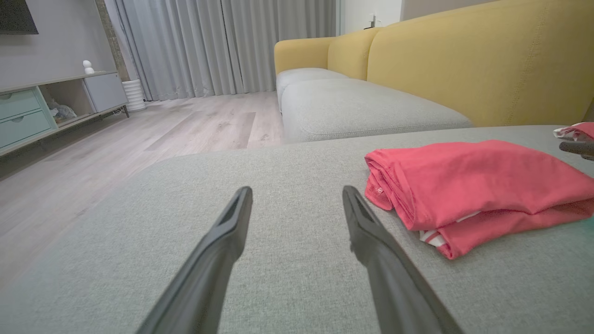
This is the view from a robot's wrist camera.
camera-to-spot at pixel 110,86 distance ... 2.21 m
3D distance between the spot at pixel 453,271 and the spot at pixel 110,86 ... 3.03 m
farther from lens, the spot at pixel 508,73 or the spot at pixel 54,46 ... the spot at pixel 54,46
